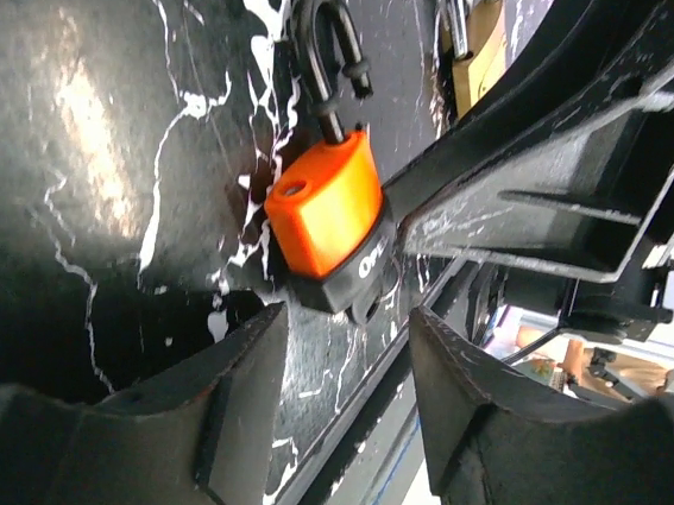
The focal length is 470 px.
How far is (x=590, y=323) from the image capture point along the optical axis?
0.402m

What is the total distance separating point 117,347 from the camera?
102 millimetres

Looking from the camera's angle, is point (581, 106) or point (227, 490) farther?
point (581, 106)

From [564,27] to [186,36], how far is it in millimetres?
132

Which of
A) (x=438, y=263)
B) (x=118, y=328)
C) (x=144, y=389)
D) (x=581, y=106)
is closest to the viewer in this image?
(x=144, y=389)

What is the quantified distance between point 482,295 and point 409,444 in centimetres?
15.1

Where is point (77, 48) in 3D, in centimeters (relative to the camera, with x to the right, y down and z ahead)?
(-4.5, -3.6, 8.2)

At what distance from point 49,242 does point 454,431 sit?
0.269ft

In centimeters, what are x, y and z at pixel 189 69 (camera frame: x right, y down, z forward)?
(-3.3, -4.1, 10.4)

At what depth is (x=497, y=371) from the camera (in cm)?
9.0

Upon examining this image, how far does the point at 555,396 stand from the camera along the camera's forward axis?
0.076 meters

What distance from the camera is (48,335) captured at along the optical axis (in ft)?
0.289

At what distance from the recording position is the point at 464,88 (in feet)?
0.798

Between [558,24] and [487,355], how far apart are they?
13.1cm

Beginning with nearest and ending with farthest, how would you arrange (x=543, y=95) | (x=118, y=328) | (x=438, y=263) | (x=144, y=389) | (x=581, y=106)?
(x=144, y=389) < (x=118, y=328) < (x=581, y=106) < (x=543, y=95) < (x=438, y=263)

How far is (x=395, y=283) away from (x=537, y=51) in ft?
0.409

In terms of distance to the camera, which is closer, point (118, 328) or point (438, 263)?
point (118, 328)

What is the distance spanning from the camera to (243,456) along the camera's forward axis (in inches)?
3.68

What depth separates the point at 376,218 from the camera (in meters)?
0.151

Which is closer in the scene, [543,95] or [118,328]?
[118,328]

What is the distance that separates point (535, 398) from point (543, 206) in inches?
3.74

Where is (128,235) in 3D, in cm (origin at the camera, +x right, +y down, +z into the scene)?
(-4.4, -0.3, 9.9)

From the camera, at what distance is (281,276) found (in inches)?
5.95
